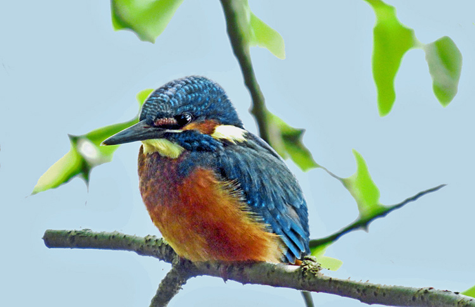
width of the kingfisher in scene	2.4 inches
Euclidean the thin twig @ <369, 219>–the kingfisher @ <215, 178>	2.9 inches
